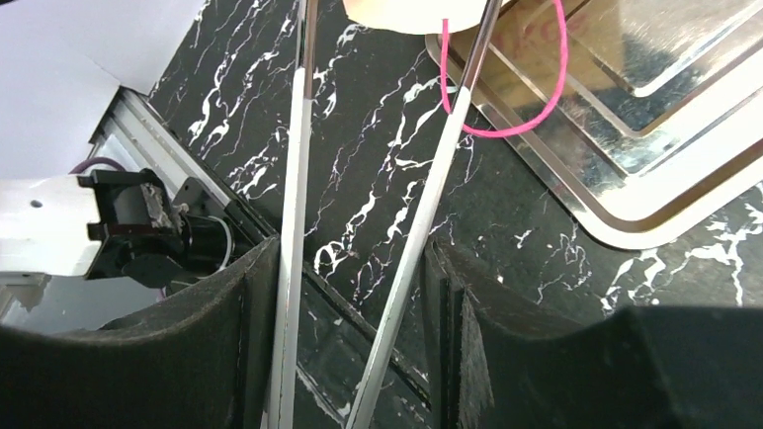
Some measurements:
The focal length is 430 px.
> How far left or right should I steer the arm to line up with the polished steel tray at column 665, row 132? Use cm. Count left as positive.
-20.4
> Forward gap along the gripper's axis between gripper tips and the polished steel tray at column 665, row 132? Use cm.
12.9
